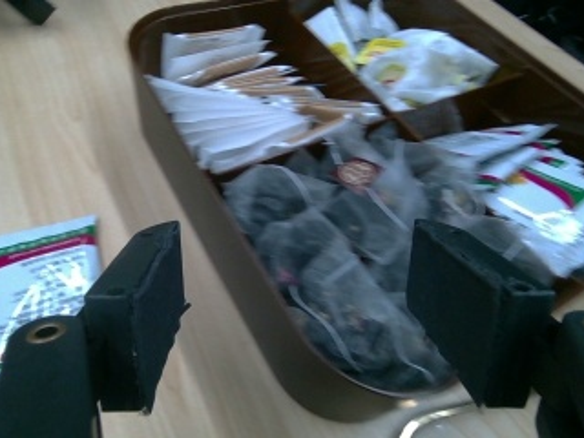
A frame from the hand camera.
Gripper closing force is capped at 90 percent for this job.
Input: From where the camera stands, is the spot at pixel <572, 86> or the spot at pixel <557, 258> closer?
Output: the spot at pixel <557, 258>
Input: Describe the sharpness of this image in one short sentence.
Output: The image is somewhat blurry, with little fine detail and unreadable small print.
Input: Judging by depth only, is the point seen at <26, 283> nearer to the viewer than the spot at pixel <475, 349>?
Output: no
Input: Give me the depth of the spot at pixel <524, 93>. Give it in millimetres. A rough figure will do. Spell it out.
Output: two hundred ninety-five millimetres
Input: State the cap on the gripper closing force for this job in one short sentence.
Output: The gripper closing force is capped at 90 percent.
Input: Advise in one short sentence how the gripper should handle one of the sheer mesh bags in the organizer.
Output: Pinch one mesh bag gently by its edge and lift slowly so it doesn't tear or drag others along.
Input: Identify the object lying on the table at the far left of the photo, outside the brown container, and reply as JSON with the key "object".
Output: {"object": "packet"}
